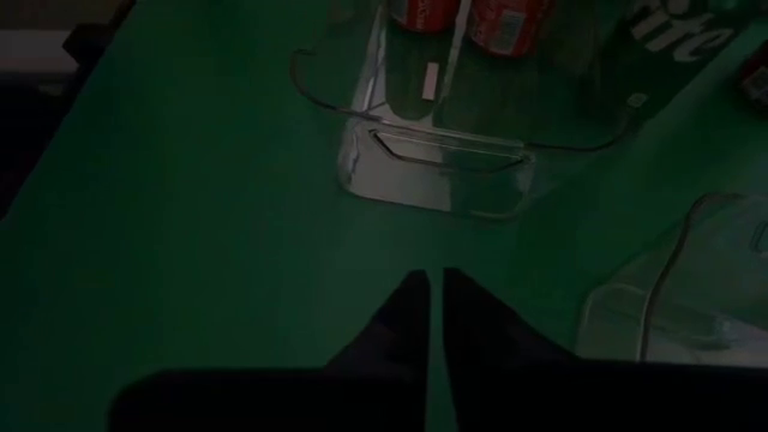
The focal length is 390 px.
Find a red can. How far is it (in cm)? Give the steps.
Pixel: (505, 19)
Endpoints: (468, 28), (539, 28)
Apparent size = 539 - 468 = 71 px
Physical size: about 5.6 cm
Distance from the camera = focal length * physical size / apparent size = 390 * 5.6 / 71 = 30.8 cm
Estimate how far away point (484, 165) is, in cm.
30.3
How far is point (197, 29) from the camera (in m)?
0.352
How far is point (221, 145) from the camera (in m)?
0.303
